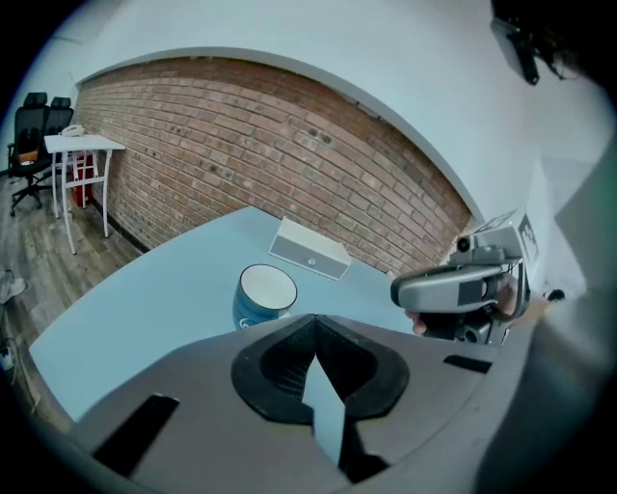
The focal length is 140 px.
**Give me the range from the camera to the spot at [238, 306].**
approximately 15.1 cm

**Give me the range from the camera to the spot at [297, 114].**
approximately 51.6 cm

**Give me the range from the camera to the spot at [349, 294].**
approximately 42.0 cm

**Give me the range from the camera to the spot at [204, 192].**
approximately 63.3 cm

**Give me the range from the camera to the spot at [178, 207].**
approximately 65.3 cm

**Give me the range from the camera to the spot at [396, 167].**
approximately 60.6 cm

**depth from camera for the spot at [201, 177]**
approximately 60.1 cm

